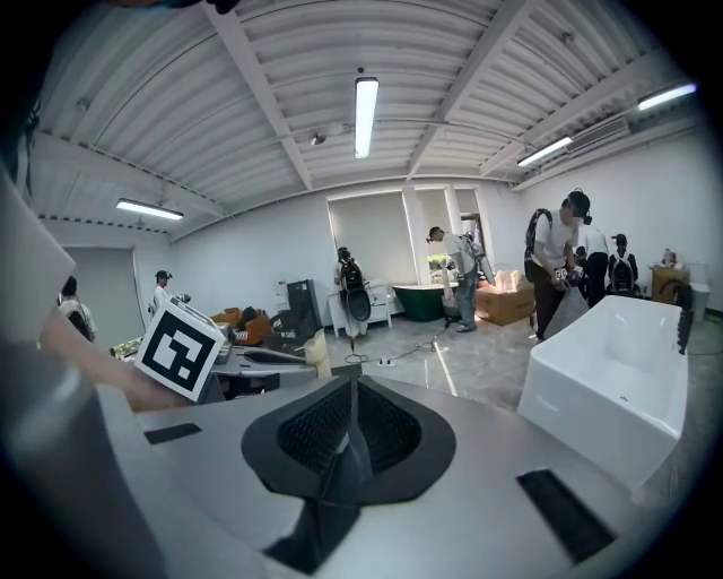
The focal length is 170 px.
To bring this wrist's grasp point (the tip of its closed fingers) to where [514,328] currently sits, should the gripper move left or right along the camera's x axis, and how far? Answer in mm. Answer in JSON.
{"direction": "right", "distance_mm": 2124}

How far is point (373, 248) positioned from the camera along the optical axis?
328.1cm

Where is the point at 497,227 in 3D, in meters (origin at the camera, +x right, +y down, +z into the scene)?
(3.223, -1.429, 3.175)

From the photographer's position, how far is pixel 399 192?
3.217 m

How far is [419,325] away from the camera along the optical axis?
271.0cm

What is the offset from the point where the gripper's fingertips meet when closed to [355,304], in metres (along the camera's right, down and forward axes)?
(-0.032, 0.158, 2.274)

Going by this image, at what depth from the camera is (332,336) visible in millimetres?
2879

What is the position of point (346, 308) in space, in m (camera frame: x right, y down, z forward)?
(-0.173, 0.270, 2.477)

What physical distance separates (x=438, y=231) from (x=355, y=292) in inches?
58.92

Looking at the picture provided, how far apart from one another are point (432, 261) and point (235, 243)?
13.194 feet

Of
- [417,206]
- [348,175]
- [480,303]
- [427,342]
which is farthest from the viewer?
[417,206]

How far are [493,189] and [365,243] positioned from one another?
3389 millimetres

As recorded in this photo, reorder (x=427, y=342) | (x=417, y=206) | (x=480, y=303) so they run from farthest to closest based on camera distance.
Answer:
(x=417, y=206)
(x=480, y=303)
(x=427, y=342)

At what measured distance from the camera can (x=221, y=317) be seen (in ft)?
9.305

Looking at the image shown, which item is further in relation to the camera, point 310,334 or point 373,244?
point 373,244

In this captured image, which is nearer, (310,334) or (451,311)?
(451,311)

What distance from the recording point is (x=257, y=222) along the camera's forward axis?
9.711 feet

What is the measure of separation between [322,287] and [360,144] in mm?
2386

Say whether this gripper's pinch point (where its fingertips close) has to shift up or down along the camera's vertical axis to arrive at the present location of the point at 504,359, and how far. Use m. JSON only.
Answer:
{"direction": "down", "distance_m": 0.646}

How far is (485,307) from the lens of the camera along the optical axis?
7.490 ft

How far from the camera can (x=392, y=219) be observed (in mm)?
3263

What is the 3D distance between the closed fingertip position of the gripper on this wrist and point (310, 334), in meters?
2.983

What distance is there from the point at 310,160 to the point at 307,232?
1.277 m

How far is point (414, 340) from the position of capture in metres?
2.205

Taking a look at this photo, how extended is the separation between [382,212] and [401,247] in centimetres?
80.5

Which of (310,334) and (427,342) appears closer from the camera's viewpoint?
(427,342)

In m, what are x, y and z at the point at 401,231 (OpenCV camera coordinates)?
(0.881, -1.184, 3.299)
